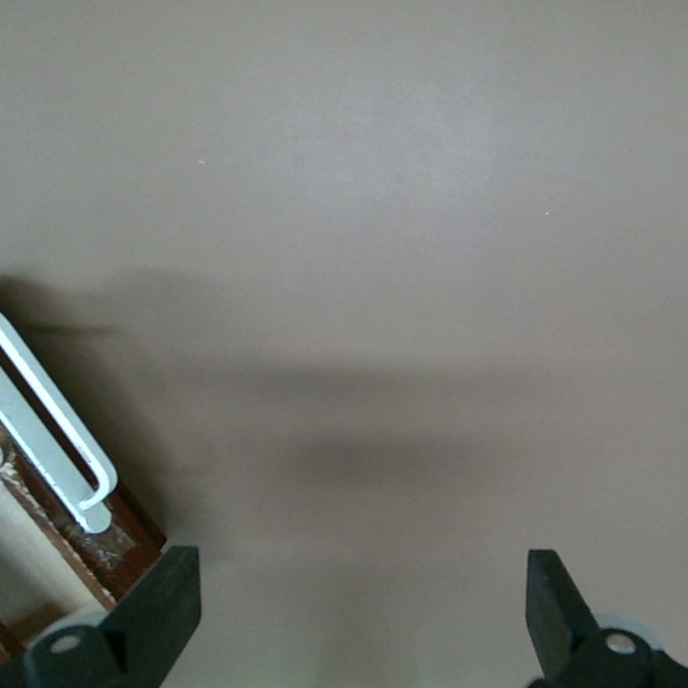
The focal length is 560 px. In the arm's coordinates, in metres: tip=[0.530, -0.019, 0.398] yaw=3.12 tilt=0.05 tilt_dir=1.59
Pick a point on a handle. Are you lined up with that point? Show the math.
Handle: pixel (30, 409)
Going straight down, the gripper lands at: (384, 316)
Offset right in the image: about -0.262 m
Offset up in the image: about -0.041 m
Image right, in the arm's axes = (cos(yaw), sin(yaw)) = (cos(3.12), sin(3.12)) = (-1.000, 0.022)
Image up, in the arm's axes = (-sin(yaw), cos(yaw)) = (-0.022, -1.000)
Move = offset right * image right + offset up * image up = -0.262 * (-1.000, 0.022) + (-0.041) * (-0.022, -1.000) = (0.263, 0.035) m
New position = tip + move = (0.530, -0.019) + (0.263, 0.035) = (0.793, 0.016) m
Length of the move = sqrt(0.263^2 + 0.035^2) = 0.265 m
Lined up (within 0.02 m)? 0.265 >= 0.02, so no
